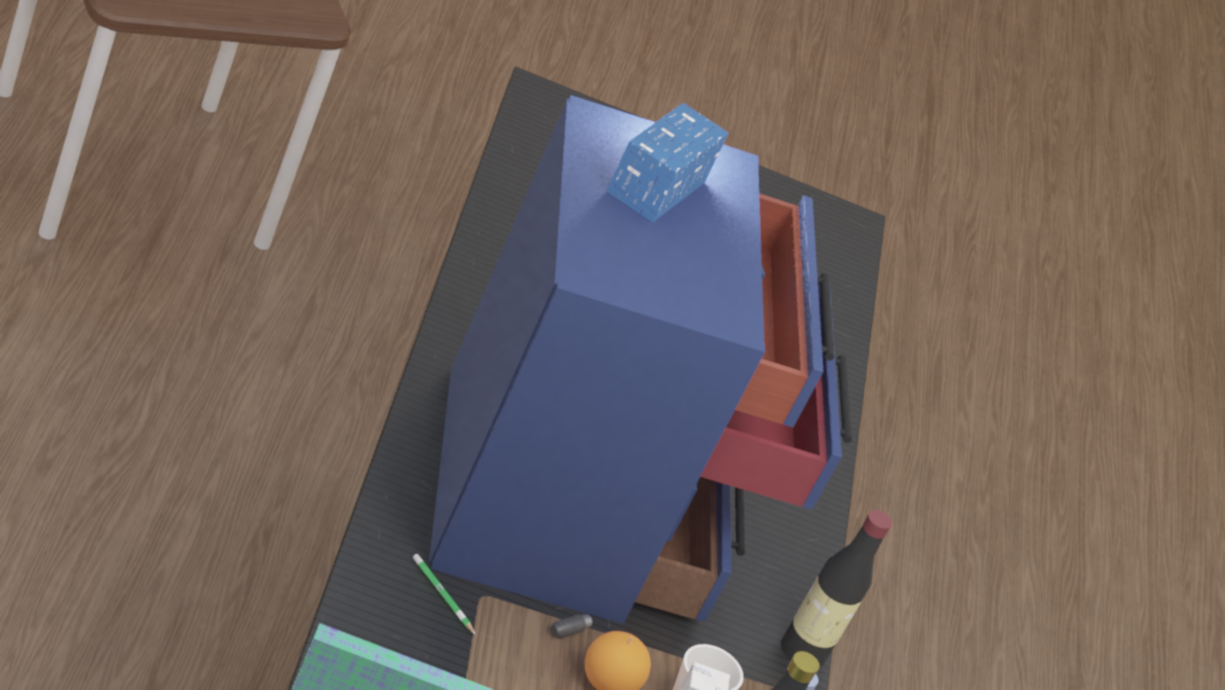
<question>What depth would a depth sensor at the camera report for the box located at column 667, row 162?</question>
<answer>Its depth is about 9.8 ft.</answer>
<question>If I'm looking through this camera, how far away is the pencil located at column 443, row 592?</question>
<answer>About 10.1 ft from the camera.</answer>
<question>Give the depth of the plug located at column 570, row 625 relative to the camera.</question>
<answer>10.1 ft or so.</answer>
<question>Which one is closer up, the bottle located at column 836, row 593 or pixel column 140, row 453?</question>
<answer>The bottle located at column 836, row 593 is closer to the camera.</answer>
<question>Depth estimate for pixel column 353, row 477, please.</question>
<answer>Maybe 13.9 ft.</answer>
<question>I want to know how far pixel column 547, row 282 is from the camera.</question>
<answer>Its depth is about 9.5 ft.</answer>
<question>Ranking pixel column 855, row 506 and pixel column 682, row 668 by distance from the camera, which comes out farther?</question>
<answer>I'd go with pixel column 855, row 506.</answer>
